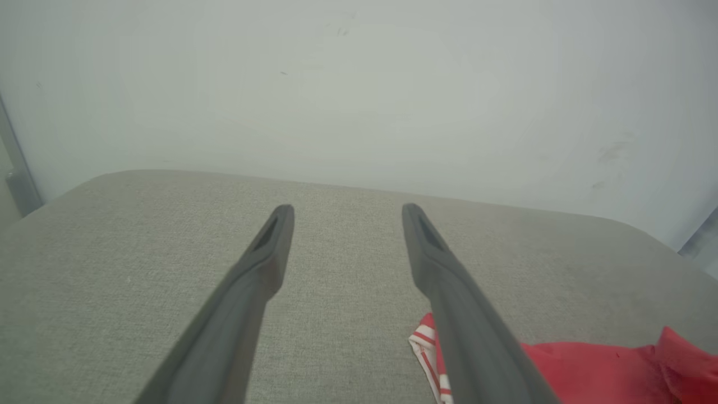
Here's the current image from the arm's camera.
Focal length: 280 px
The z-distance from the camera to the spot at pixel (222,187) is 447 millimeters.
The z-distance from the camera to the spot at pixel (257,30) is 530 millimeters.
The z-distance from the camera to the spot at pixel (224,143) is 631 millimeters.
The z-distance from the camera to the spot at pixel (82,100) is 571 millimeters.
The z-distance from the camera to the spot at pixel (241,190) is 449 millimeters.
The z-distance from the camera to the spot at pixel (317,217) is 402 millimeters.
